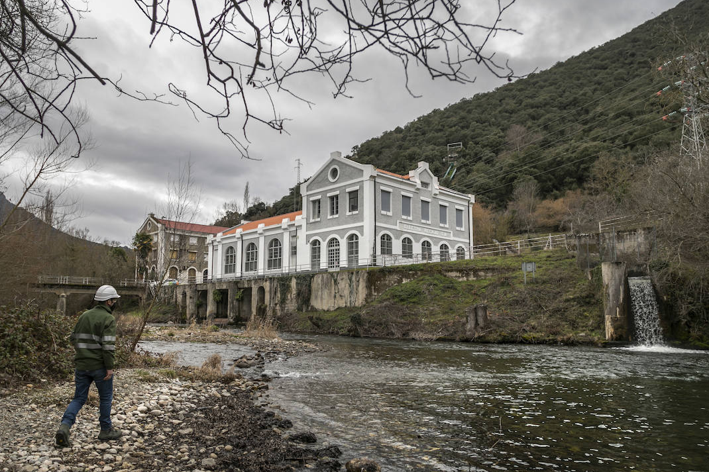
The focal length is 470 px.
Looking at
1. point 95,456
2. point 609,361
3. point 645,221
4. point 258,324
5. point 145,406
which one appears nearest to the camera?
point 95,456

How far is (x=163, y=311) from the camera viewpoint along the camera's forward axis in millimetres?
45791

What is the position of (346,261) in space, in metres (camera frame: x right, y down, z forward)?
(-0.70, 1.97, 36.43)

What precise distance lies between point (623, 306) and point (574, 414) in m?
14.4

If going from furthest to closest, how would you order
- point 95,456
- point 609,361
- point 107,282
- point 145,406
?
point 107,282 → point 609,361 → point 145,406 → point 95,456

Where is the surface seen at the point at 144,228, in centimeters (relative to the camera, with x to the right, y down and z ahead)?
(-2467, -84, 5371)

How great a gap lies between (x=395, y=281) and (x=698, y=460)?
24821mm

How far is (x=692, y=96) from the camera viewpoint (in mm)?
14276

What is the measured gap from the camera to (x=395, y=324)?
84.4 feet

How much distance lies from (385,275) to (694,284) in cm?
1619

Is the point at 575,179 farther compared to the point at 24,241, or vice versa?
the point at 575,179

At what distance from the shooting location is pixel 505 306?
25.0 meters

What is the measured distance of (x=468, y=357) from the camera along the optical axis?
52.9ft

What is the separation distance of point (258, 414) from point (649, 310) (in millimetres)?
18408

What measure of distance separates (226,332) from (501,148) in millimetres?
46213

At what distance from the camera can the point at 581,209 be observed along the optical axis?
146 feet

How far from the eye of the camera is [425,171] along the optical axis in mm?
39652

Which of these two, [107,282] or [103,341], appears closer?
[103,341]

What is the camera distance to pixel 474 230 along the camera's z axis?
165 feet

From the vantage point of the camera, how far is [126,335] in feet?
41.5

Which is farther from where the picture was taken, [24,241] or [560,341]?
[560,341]

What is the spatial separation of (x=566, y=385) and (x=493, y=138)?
55256 mm

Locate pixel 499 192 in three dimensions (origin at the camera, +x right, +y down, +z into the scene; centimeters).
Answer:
(1654, -497, 5580)
